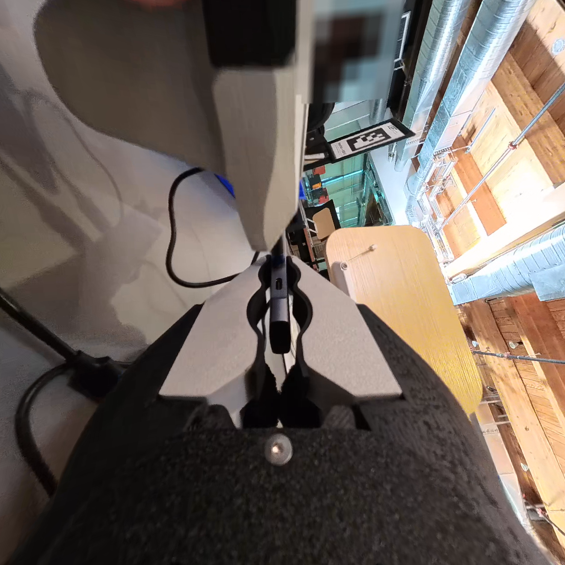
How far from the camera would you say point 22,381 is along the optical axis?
8.1 centimetres

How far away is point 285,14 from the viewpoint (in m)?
0.037

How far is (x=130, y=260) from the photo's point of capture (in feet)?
0.461

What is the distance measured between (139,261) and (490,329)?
19.082ft

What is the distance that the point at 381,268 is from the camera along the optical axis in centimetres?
42.8

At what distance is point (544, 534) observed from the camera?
4121mm

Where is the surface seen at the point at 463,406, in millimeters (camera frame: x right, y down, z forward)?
(295, 204, 394)

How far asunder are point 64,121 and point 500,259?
3.620 metres

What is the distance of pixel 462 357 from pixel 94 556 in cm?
52.2

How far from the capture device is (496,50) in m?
2.454

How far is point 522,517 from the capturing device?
3903 millimetres

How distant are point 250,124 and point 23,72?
13.9 cm

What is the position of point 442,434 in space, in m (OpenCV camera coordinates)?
(0.037, 0.035, 0.055)

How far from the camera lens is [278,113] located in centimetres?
4.7

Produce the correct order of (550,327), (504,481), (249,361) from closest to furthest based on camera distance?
1. (249,361)
2. (550,327)
3. (504,481)

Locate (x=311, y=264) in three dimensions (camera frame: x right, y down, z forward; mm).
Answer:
(255, -154, 2141)

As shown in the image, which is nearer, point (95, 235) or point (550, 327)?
point (95, 235)

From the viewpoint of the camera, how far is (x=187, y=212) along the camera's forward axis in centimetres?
21.9

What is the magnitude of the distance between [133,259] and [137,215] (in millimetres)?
33

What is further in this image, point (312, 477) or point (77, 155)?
point (77, 155)

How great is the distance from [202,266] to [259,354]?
163 mm

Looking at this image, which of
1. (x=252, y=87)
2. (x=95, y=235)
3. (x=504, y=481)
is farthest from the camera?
(x=504, y=481)
